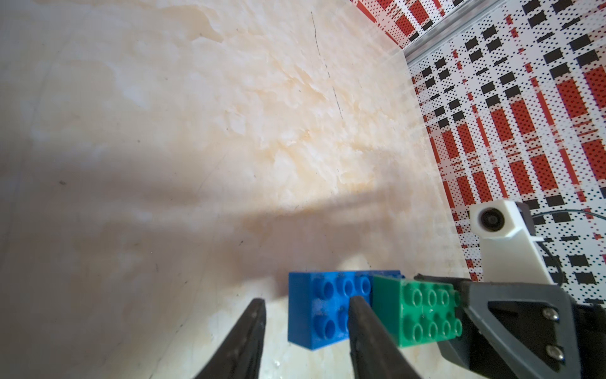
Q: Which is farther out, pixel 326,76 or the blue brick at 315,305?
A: Pixel 326,76
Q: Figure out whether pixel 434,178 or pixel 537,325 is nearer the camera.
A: Pixel 537,325
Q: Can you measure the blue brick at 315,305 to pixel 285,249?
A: About 7.0 centimeters
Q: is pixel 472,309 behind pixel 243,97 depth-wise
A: No
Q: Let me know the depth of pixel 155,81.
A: About 13.6 centimeters
